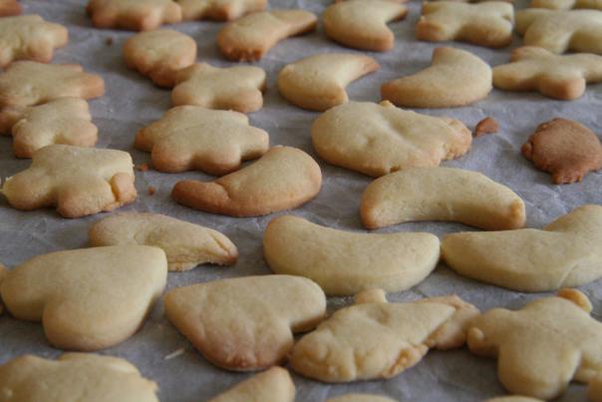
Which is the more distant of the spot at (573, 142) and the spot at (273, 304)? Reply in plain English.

Of the spot at (573, 142) and the spot at (273, 304), the more remote from the camera is the spot at (573, 142).

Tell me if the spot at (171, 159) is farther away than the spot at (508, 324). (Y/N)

Y

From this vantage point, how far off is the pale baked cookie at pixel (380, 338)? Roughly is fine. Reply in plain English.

The pale baked cookie at pixel (380, 338) lies at roughly 391mm from the camera.

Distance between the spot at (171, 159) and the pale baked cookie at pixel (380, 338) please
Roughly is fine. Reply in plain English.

From the spot at (171, 159) to the pale baked cookie at pixel (380, 338) it is 139mm.

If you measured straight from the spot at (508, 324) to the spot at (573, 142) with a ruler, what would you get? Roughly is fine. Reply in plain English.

The distance of the spot at (508, 324) from the spot at (573, 142) is about 128mm.

